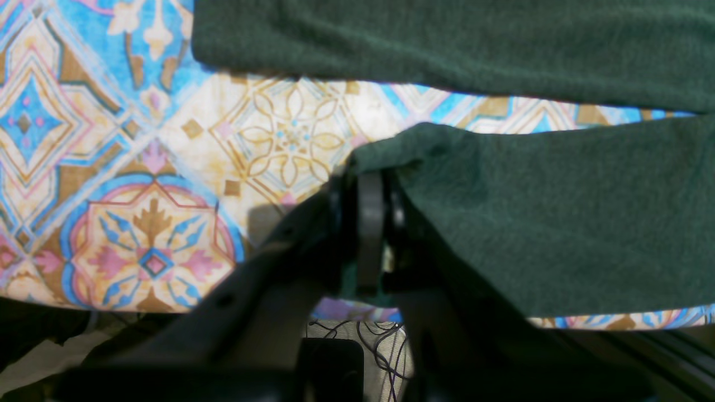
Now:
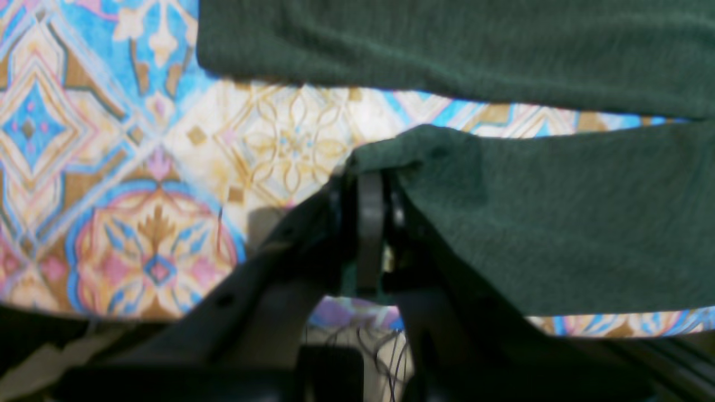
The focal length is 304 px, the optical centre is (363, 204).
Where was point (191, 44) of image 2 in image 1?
[186, 37]
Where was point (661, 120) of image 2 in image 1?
[661, 114]
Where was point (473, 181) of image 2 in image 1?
[471, 174]
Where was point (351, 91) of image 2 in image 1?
[348, 84]
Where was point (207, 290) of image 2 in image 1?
[205, 286]
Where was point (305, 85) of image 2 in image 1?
[302, 78]
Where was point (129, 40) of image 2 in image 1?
[124, 34]
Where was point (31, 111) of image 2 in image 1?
[27, 106]
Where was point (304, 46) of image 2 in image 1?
[300, 38]
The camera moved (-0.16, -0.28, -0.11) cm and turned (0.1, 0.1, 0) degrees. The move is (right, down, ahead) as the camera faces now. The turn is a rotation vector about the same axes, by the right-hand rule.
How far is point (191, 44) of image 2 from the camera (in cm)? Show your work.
Match in image 1: (186, 37)
Lens distortion: small
With the camera's turn undone = (186, 37) rotated by (-0.1, -0.1, 0) degrees = (185, 38)
Disparity in x = 185 - 191 = -6 px, too small to triangulate
Depth by eye ≈ 13.9 cm
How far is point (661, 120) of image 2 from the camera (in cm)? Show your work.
Match in image 1: (661, 114)
Lens distortion: small
With the camera's turn undone = (661, 114) rotated by (-0.1, -0.1, 0) degrees = (660, 115)
Disparity in y = 115 - 120 = -5 px, too small to triangulate
Depth by eye ≈ 15.4 cm
